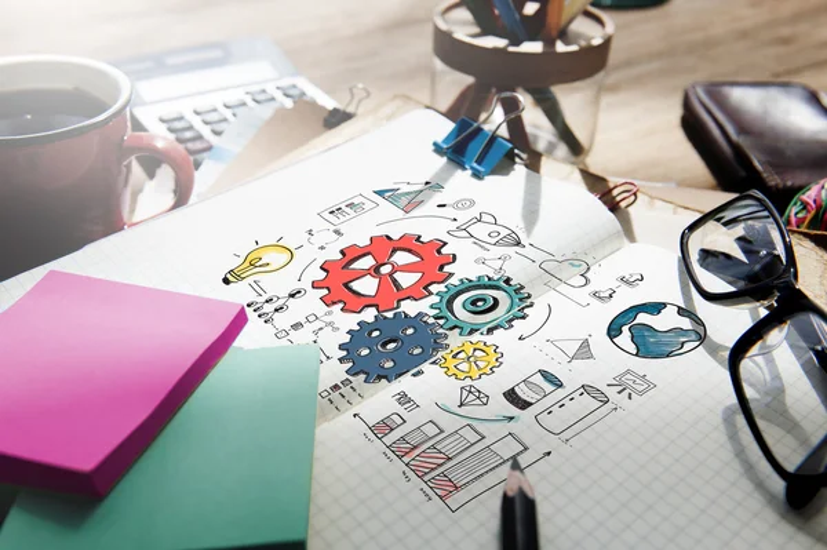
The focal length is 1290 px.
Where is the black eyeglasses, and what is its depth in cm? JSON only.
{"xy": [775, 341], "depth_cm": 52.7}
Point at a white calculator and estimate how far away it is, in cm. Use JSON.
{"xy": [211, 90], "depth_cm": 73.9}
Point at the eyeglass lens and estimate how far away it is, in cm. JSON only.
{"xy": [738, 248], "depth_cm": 59.2}
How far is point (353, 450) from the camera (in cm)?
48.9
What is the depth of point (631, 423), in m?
0.50
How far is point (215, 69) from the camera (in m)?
0.77
